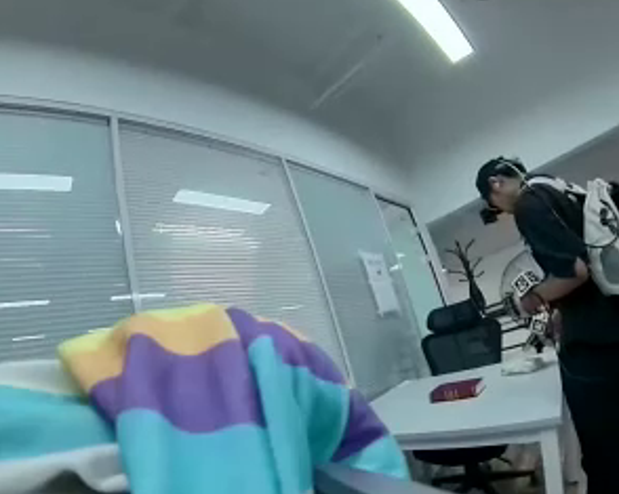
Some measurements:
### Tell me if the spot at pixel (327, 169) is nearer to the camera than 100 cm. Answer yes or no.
no

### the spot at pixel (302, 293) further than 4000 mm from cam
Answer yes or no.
no

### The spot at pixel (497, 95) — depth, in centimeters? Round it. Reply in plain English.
From the lens, the spot at pixel (497, 95) is about 303 cm away.

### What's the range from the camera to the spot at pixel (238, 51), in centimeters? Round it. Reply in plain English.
From the viewpoint of this photo, the spot at pixel (238, 51) is 228 cm away.

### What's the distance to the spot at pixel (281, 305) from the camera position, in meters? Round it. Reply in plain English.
The spot at pixel (281, 305) sits 1.50 m from the camera.

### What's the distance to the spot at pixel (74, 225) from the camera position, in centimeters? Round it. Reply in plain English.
From where the picture was taken, the spot at pixel (74, 225) is about 94 cm away.

